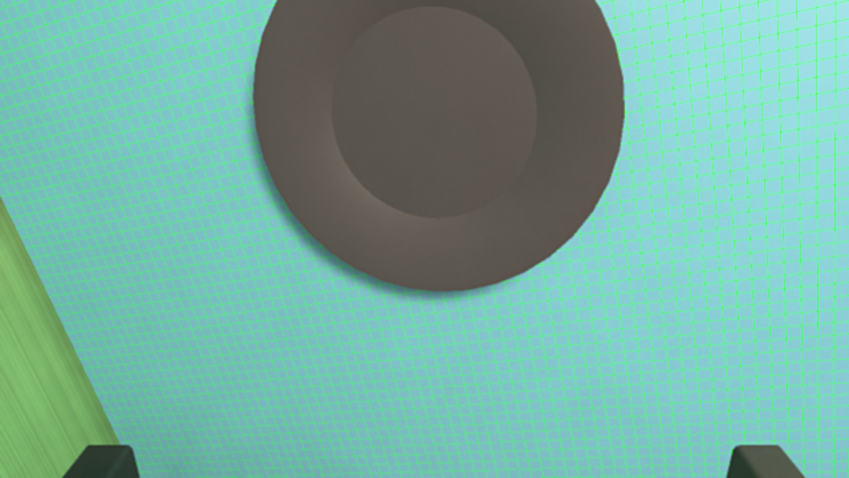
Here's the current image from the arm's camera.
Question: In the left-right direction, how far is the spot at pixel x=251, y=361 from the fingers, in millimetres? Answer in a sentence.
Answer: Centering the tool tip on the spot at pixel x=251, y=361 calls for a sideways translation of 140 mm to the left.

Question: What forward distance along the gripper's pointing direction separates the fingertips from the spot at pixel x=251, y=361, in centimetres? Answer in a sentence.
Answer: For the fingertips to be even with the spot at pixel x=251, y=361, the arm must advance 31.5 cm.

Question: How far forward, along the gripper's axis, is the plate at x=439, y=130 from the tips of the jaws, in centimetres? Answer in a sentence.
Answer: Along the tool axis, the plate at x=439, y=130 sits beyond the tool tip by 28.1 cm.

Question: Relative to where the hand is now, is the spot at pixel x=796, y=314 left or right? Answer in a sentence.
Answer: For alignment with the spot at pixel x=796, y=314, the direction of travel is right.

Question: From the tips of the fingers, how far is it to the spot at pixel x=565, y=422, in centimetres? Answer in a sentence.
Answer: The gap between the jaw tips and the spot at pixel x=565, y=422 is about 35.3 cm.

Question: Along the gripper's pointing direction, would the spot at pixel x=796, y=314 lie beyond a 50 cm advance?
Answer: Nope.

